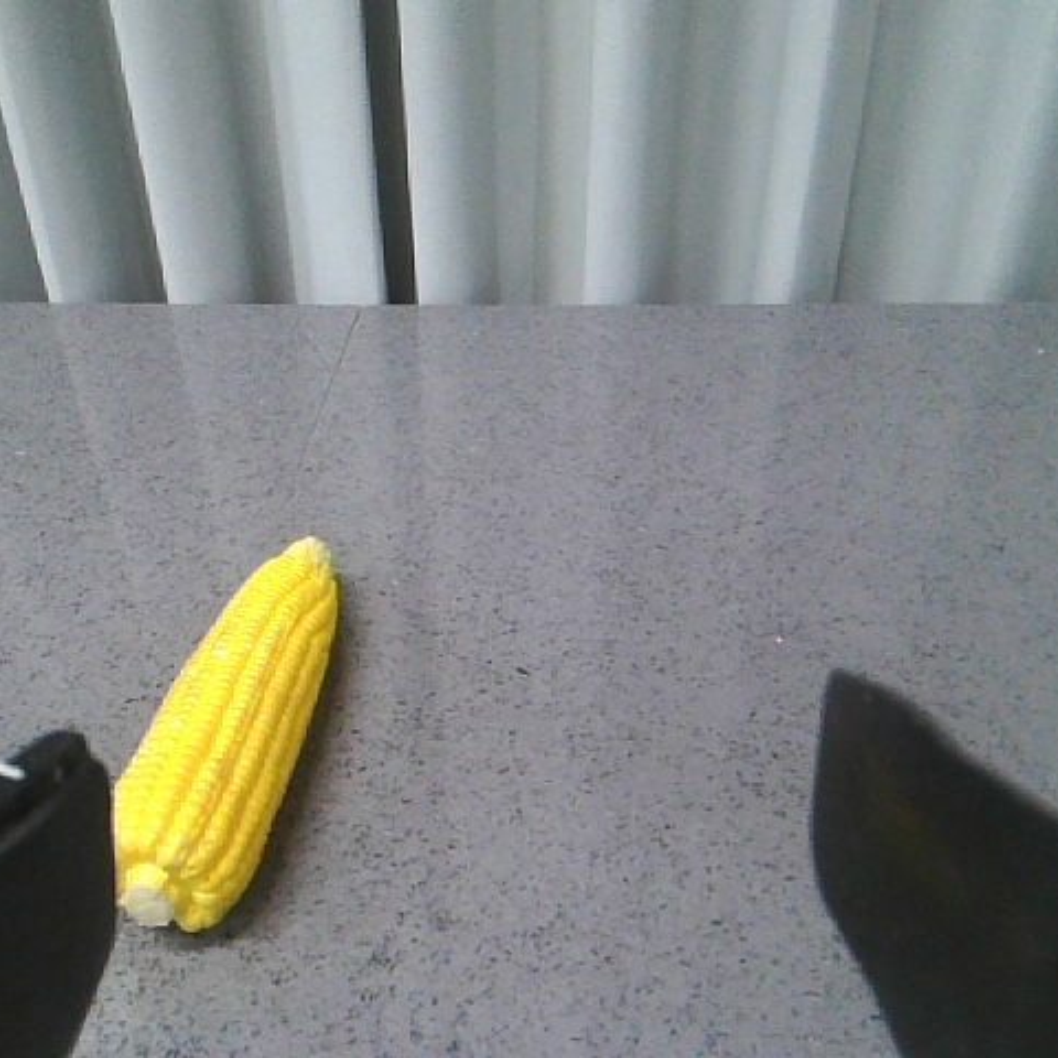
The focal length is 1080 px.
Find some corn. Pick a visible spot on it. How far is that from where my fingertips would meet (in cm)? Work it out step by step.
Where the fingertips would meet: pixel (477, 801), depth ≈ 11.7 cm
Corn: pixel (199, 792), depth ≈ 33.0 cm
Ahead = object depth − fingertip depth = 33.0 − 11.7 = 21.3 cm
Right of the fingertips ≈ -7.9 cm
Down from the fingertips ≈ 5.6 cm
Straight-line distance = √(ahead² + right² + down²) = √(21.3² + (-7.9)² + 5.6²) = 23.4 cm
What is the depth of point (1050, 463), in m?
0.55
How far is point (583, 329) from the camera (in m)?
0.71
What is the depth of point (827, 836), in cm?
11.5
